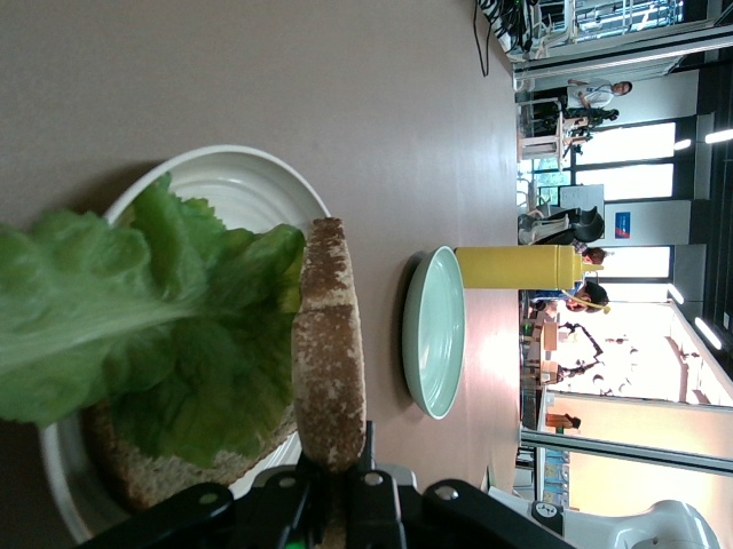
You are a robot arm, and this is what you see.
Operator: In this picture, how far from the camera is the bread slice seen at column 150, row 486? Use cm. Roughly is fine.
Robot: about 17 cm
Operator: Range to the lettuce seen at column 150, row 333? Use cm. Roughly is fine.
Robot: about 15 cm
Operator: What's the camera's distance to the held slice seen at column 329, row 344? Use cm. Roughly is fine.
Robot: about 13 cm
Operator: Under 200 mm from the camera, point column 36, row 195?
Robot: yep
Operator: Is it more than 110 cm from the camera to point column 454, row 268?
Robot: nope
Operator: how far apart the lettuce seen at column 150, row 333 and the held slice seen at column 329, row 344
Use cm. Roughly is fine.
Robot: about 6 cm
